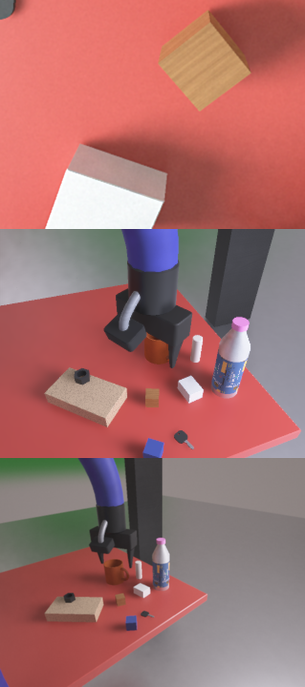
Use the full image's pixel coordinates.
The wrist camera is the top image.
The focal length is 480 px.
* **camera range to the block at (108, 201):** 24 centimeters
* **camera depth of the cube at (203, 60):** 20 centimeters
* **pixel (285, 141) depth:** 25 centimeters
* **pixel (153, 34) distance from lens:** 23 centimeters
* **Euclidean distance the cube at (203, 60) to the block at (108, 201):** 8 centimeters
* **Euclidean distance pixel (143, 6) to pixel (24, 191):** 12 centimeters
